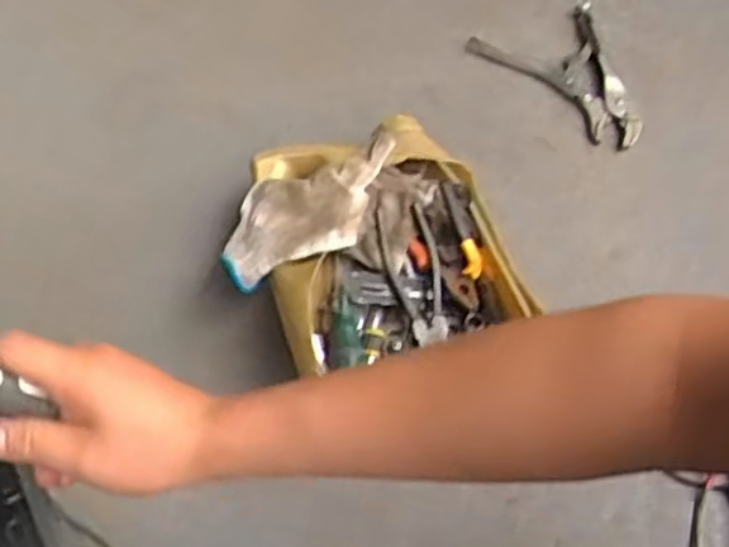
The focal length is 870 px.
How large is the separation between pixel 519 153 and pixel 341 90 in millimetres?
205

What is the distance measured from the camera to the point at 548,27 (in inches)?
41.82

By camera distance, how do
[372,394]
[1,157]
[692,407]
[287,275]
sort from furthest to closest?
[1,157] > [287,275] > [372,394] > [692,407]

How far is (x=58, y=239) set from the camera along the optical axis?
917 mm

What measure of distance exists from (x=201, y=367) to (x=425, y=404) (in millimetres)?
469

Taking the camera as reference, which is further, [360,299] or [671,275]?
[671,275]

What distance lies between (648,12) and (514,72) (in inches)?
9.66

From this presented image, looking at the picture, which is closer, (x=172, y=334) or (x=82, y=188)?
(x=172, y=334)

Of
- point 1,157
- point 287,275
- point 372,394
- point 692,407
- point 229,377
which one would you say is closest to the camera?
point 692,407

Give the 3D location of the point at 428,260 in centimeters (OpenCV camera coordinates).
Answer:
(6.1, -1.3, 82.4)

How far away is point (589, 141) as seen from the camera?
0.950 m

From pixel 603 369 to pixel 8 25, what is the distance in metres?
0.957

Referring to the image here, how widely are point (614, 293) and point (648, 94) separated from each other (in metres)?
0.268

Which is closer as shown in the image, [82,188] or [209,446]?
[209,446]

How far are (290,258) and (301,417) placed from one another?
1.129 feet

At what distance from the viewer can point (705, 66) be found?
1.063m

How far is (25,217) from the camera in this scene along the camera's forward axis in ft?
3.014

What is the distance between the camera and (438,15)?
1054mm

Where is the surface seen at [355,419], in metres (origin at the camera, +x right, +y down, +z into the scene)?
(-0.005, 0.070, 0.418)

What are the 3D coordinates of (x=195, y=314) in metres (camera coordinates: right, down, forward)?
(-0.161, 0.039, 0.827)

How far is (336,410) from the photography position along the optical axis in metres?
0.418

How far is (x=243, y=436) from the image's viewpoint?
427 millimetres

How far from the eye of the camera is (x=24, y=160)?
0.943m
